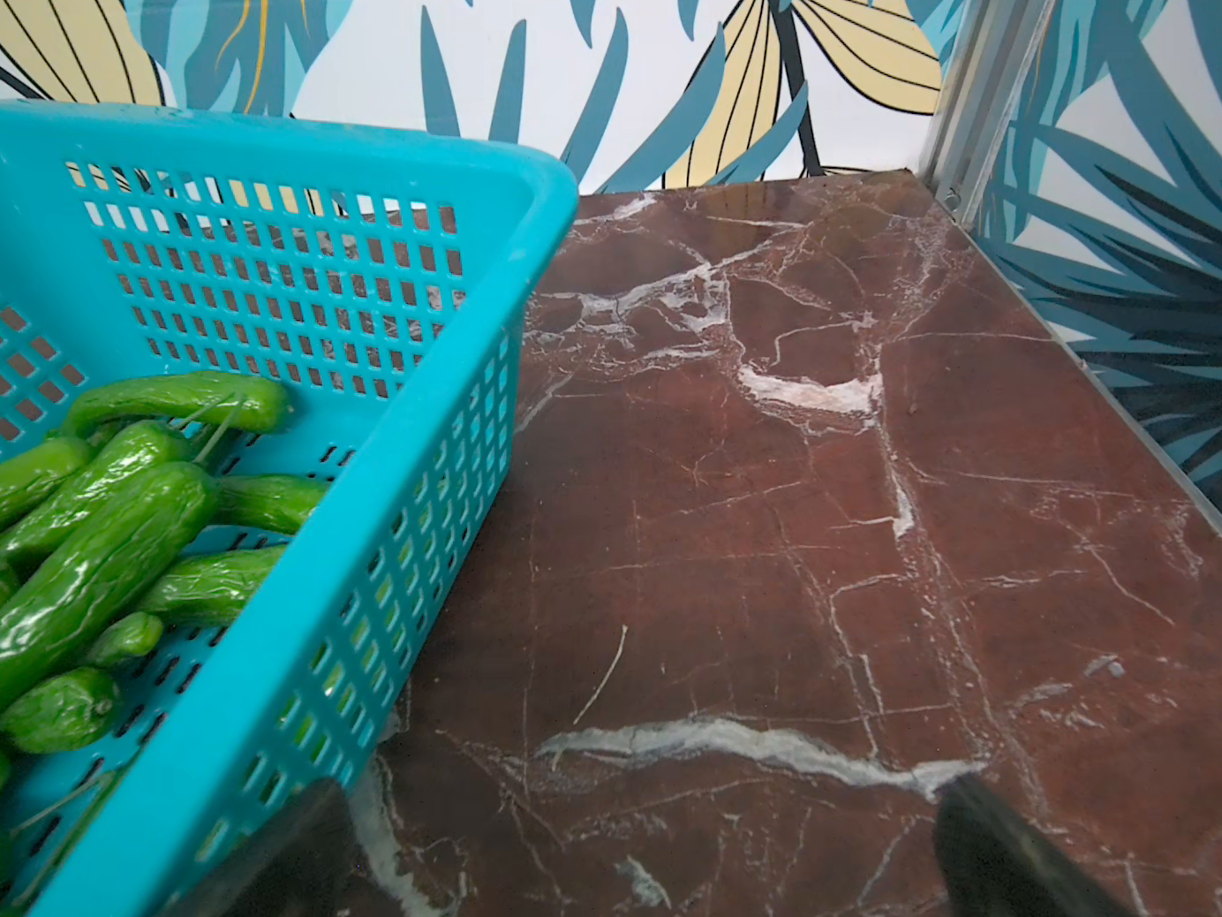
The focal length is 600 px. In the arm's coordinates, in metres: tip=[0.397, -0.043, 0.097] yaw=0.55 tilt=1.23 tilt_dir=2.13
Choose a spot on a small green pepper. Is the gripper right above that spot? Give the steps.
Small green pepper: pixel (232, 399)
Going straight down, the gripper lands at: (648, 909)
Error right in the picture: about -0.167 m
Error up in the picture: about 0.152 m
Picture right, in the arm's axes = (cos(yaw), sin(yaw)) = (cos(0.55), sin(0.55)) = (0.853, 0.523)
Picture up, in the arm's axes = (-sin(yaw), cos(yaw)) = (-0.523, 0.853)
Move = error right * picture right + error up * picture up = -0.167 * (0.853, 0.523) + 0.152 * (-0.523, 0.853) = (-0.222, 0.042) m
Goal = tip + move = (0.397, -0.043) + (-0.222, 0.042) = (0.175, -0.001) m
Length of the move = sqrt((-0.222)^2 + 0.042^2) = 0.226 m
Lined up (within 0.02 m)? 0.226 >= 0.02, so no
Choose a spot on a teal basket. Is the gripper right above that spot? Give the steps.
Teal basket: pixel (44, 248)
Going straight down, the gripper lands at: (648, 909)
Error right in the picture: about -0.246 m
Error up in the picture: about 0.195 m
Picture right, in the arm's axes = (cos(yaw), sin(yaw)) = (cos(0.55), sin(0.55)) = (0.853, 0.523)
Picture up, in the arm's axes = (-sin(yaw), cos(yaw)) = (-0.523, 0.853)
Move = error right * picture right + error up * picture up = -0.246 * (0.853, 0.523) + 0.195 * (-0.523, 0.853) = (-0.312, 0.038) m
Goal = tip + move = (0.397, -0.043) + (-0.312, 0.038) = (0.085, -0.005) m
Length of the move = sqrt((-0.312)^2 + 0.038^2) = 0.314 m
Lined up (within 0.02 m)? 0.314 >= 0.02, so no
